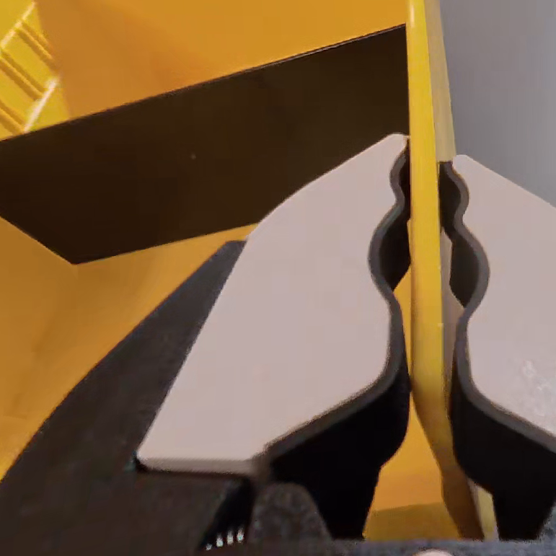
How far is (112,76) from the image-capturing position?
0.335 m

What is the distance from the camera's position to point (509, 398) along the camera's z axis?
0.069 metres

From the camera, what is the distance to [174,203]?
25.7 cm

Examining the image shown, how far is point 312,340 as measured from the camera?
0.270 ft

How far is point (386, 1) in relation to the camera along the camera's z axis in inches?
11.34

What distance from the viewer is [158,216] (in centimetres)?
26.5

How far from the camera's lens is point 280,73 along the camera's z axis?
0.648 ft

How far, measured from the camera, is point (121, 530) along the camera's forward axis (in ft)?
0.226
